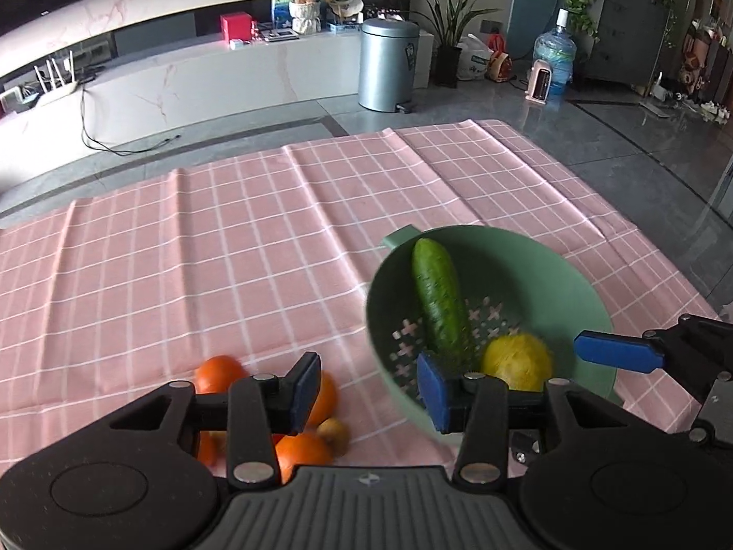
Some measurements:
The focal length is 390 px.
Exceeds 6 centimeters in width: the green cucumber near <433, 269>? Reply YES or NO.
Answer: NO.
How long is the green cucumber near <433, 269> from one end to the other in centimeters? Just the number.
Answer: 10.0
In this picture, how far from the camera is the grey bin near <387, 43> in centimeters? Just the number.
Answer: 137.8
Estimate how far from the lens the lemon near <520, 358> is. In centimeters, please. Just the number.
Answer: 26.0
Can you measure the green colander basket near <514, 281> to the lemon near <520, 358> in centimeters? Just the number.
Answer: 10.1
